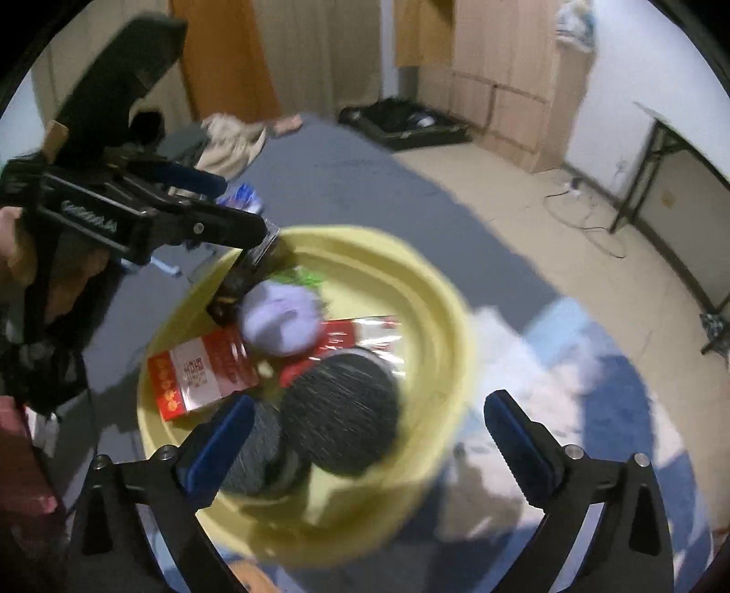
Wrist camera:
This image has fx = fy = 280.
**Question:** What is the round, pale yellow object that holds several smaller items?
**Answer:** It is a plastic basin.

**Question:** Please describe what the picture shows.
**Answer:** The picture shows black gripper parts around a yellow basin of assorted items, including red packets and dark round objects, resting on a grey and blue patterned fabric surface in a room with a light tiled floor and wooden cabinets.

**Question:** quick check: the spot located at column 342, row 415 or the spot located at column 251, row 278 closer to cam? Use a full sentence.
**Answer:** Of the two, the spot located at column 342, row 415 and the spot located at column 251, row 278, the one nearest the camera is the spot located at column 342, row 415.

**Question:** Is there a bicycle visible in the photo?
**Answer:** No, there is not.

